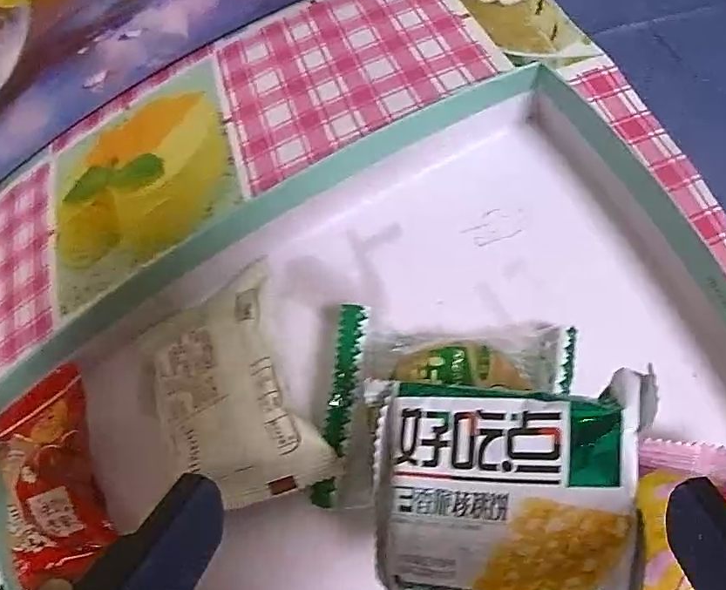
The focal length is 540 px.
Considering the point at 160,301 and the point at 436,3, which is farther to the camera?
the point at 436,3

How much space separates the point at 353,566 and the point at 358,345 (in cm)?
7.5

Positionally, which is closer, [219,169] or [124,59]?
[219,169]

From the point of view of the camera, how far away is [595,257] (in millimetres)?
177

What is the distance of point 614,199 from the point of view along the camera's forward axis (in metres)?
0.18

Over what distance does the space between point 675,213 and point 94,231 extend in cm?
25.8

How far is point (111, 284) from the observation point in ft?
0.77

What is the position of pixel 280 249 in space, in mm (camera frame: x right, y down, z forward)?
(-33, -18, 210)

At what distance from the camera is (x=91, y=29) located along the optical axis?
0.818 feet

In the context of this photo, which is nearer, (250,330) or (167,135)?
(250,330)

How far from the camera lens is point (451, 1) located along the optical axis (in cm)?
24.5

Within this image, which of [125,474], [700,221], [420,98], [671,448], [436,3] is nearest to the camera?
[671,448]

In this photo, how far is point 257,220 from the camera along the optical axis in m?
0.20

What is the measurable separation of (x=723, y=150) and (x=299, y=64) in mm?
203

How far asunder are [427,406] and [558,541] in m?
0.04

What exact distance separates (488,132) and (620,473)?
147 mm

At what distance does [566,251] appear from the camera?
0.594 ft

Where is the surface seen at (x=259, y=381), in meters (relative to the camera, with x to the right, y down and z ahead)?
(-0.034, 0.028, 0.170)

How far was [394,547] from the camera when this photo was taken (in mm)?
117

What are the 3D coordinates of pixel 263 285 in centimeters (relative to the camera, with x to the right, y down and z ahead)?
(-3.8, -0.4, 20.2)

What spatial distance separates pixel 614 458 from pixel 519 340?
7.0cm

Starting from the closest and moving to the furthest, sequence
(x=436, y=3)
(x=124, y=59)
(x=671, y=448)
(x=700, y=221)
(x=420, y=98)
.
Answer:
1. (x=671, y=448)
2. (x=700, y=221)
3. (x=420, y=98)
4. (x=436, y=3)
5. (x=124, y=59)

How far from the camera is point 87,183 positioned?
0.871 ft
